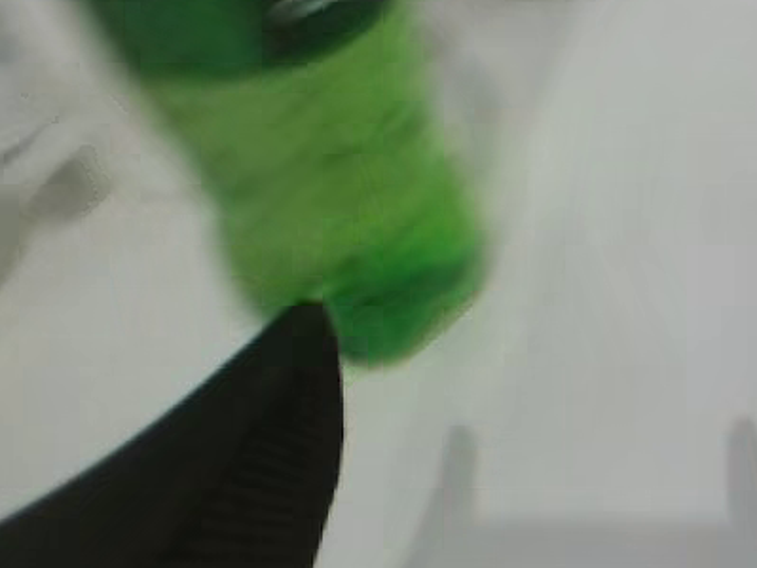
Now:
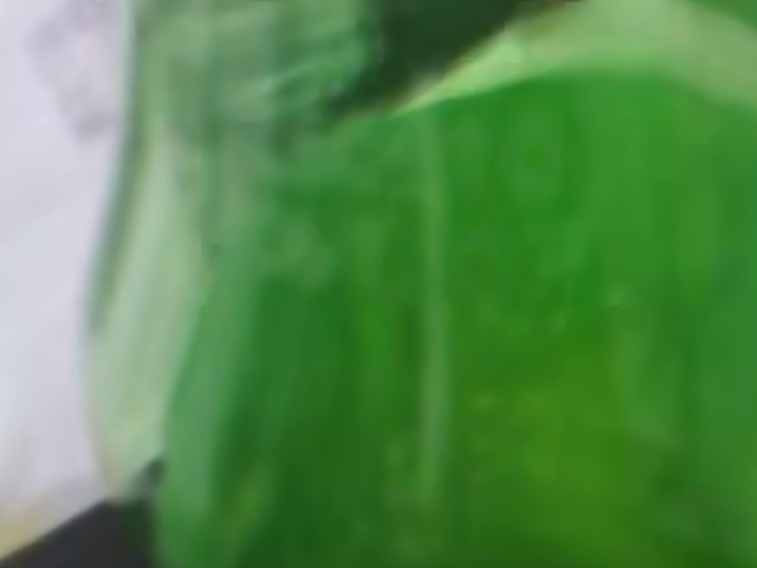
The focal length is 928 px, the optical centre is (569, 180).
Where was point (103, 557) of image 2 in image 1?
on the gripper
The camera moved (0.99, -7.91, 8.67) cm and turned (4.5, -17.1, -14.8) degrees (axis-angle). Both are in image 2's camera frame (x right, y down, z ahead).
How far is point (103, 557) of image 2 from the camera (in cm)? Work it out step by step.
Same point in image 1: it moves with the camera, so can't triangulate
Estimated depth ≈ 6.9 cm
